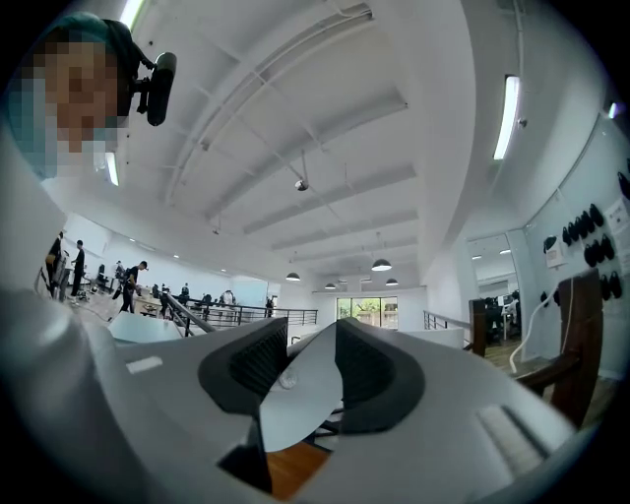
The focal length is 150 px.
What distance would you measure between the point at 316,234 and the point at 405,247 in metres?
3.373

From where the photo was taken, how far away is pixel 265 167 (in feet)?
9.366

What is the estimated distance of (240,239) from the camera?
18.396 ft

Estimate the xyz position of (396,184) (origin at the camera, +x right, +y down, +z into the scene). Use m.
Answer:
(1.923, -1.441, 2.966)

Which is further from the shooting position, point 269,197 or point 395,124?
point 269,197

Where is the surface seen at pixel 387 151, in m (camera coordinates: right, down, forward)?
(1.418, -1.812, 2.319)

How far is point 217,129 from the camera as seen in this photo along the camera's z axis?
5.779ft

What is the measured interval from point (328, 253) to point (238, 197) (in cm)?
392.4

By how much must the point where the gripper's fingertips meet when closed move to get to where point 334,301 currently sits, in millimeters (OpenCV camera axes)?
(1024, 2352, 6293)

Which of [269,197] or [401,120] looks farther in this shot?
[269,197]

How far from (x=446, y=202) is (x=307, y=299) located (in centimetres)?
596.4

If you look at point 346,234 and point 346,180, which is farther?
point 346,234

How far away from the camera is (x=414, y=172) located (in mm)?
2614

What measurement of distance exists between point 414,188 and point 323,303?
18.304 feet

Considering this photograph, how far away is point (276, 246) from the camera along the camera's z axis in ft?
19.963

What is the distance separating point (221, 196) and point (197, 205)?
116.5 centimetres

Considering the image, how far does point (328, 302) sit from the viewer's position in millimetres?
6436

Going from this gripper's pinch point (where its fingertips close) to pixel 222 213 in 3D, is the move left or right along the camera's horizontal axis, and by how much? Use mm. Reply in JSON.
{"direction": "left", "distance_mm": 2839}

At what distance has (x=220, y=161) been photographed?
8.423 feet

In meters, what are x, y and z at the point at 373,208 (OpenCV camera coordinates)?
(1.710, -1.097, 3.851)

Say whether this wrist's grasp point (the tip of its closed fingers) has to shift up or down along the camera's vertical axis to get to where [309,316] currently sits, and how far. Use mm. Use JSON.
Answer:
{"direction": "down", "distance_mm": 2976}

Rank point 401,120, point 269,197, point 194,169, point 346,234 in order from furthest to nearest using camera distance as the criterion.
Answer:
point 346,234 → point 269,197 → point 194,169 → point 401,120

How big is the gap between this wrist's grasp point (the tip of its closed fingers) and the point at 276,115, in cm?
271.5

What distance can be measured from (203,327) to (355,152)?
3.429m

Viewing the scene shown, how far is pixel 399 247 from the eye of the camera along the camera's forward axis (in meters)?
5.081

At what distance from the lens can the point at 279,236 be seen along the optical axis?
5642 millimetres

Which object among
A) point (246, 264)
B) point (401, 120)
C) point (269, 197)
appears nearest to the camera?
point (401, 120)
